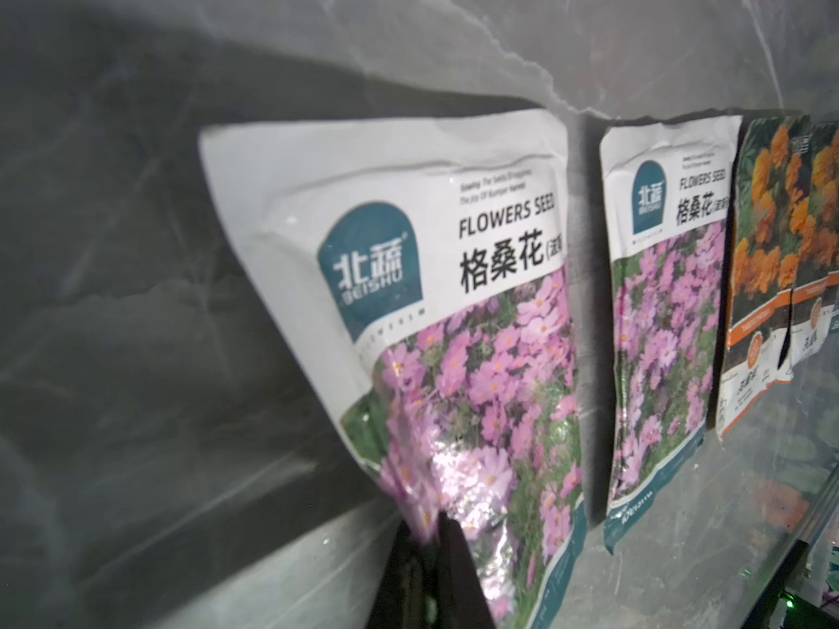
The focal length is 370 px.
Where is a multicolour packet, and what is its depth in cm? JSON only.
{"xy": [667, 165], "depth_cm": 14.2}
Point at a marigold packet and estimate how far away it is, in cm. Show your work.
Location: (773, 174)
Opposite edges: (754, 400), (778, 117)
Size in pixels = √((778 - 754)² + (400 - 117)²) = 284 px
Real size ≈ 17.7 cm
Depth = focal length × real size / size in pixels = 370 × 17.7 / 284 = 23.1 cm
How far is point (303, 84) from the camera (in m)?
0.07
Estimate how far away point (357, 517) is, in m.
0.10
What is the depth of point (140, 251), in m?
0.07
